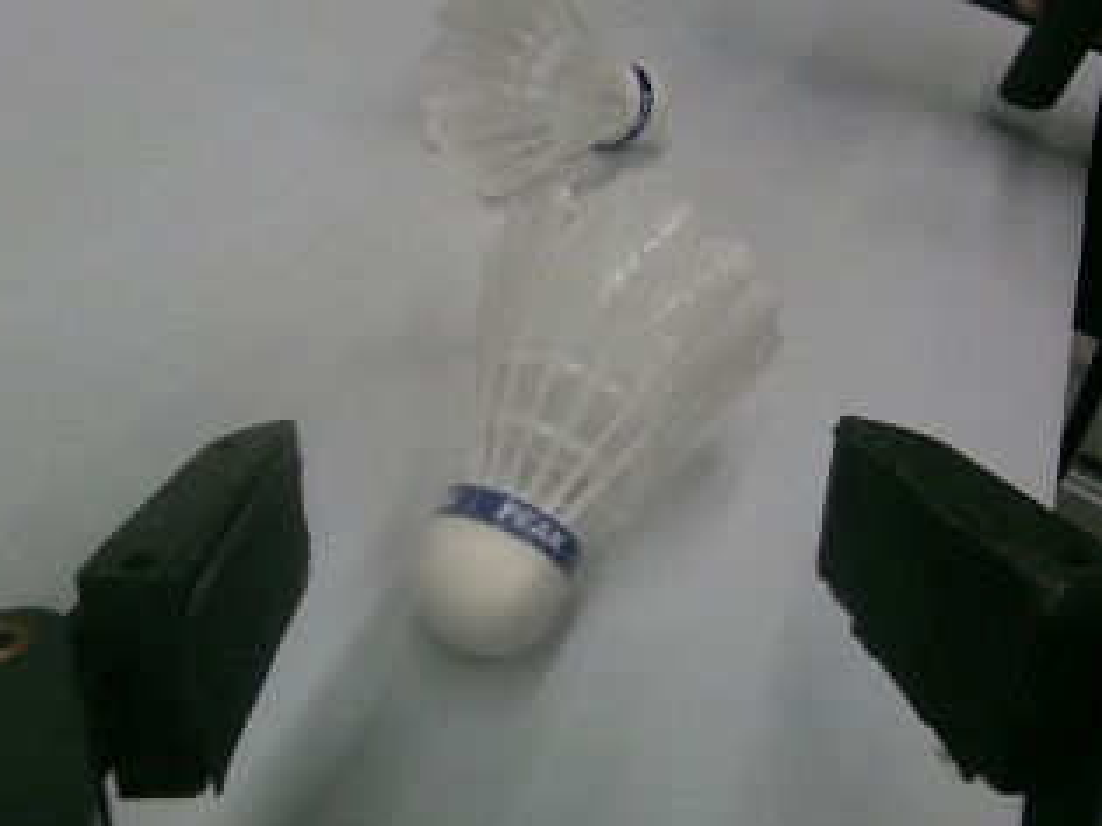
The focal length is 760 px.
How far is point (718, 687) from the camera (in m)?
0.143
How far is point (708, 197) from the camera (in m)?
0.258
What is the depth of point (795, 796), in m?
0.131
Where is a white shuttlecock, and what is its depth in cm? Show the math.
Location: (631, 341)
Opposite edges: (420, 547), (695, 220)
Span in the image = sqrt((695 - 420)**2 + (547 - 220)**2) = 427 px
True span ~ 7.5 cm
Distance from the camera = focal length * true span / span in the image = 760 * 7.5 / 427 = 13.3 cm
